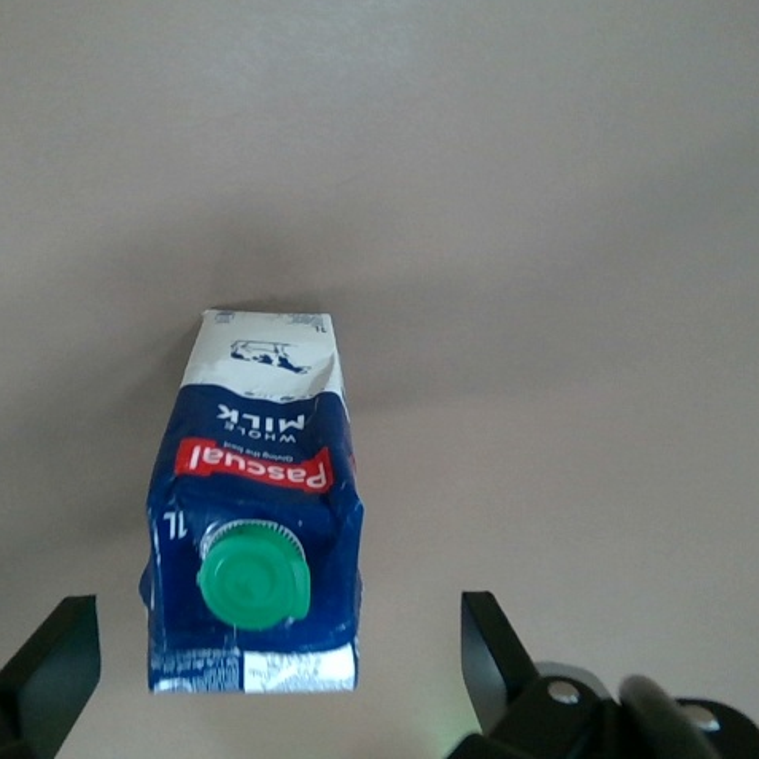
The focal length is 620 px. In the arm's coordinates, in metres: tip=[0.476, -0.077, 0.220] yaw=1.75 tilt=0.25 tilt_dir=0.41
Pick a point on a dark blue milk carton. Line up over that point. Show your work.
Dark blue milk carton: pixel (250, 587)
Spot straight below the gripper: (278, 540)
Offset right in the image ≈ -0.010 m
Offset up in the image ≈ -0.014 m
Image right, in the arm's axes = (cos(yaw), sin(yaw)) = (cos(1.75), sin(1.75)) = (-0.178, 0.984)
Image up, in the arm's axes = (-sin(yaw), cos(yaw)) = (-0.984, -0.178)
Move = offset right × image right + offset up × image up = -0.010 × (-0.178, 0.984) + (-0.014) × (-0.984, -0.178) = (0.016, -0.007) m
New position = tip + move = (0.476, -0.077) + (0.016, -0.007) = (0.492, -0.084) m
Distance to move = √(0.016² + (-0.007)²) = 0.017 m
Lined up to begin with (within 0.02 m)? 0.017 < 0.02, so yes
